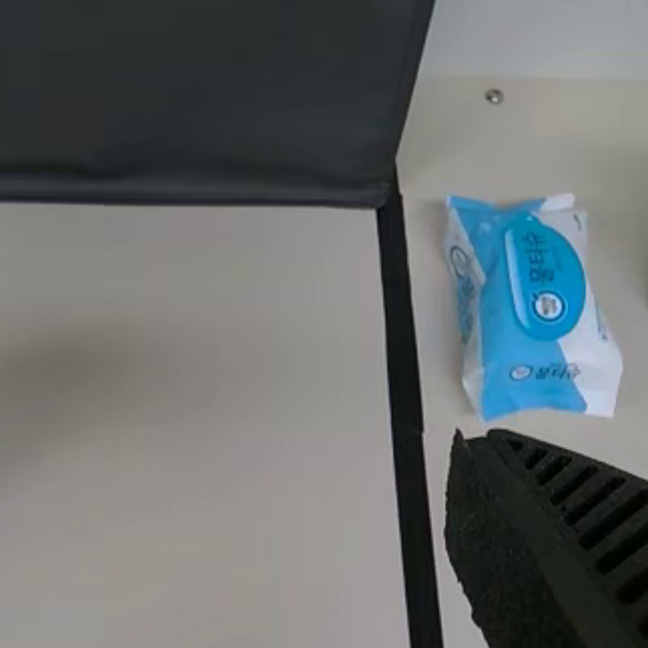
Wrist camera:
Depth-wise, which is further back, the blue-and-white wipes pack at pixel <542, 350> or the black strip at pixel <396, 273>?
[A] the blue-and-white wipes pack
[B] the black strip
[B] the black strip
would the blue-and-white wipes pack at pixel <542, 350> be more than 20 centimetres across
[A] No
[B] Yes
[A] No
